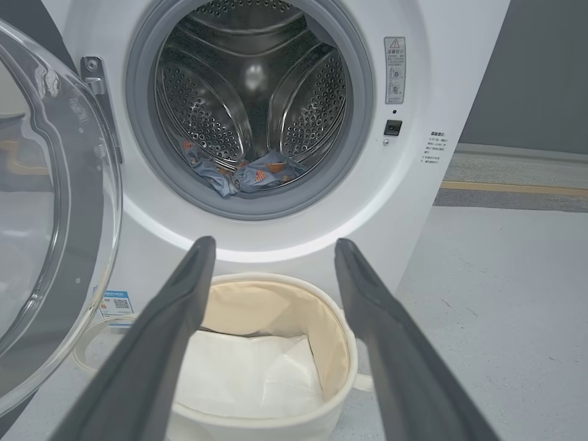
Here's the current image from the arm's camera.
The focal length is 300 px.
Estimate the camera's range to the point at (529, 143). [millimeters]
About 1494 millimeters.

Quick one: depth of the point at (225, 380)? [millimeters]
About 492 millimeters.

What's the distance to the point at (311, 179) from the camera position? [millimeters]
Around 492 millimeters.

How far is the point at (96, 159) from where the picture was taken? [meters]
About 0.281 meters from the camera.

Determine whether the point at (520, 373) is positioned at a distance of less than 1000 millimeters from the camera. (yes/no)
yes

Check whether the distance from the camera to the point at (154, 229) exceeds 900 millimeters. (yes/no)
no

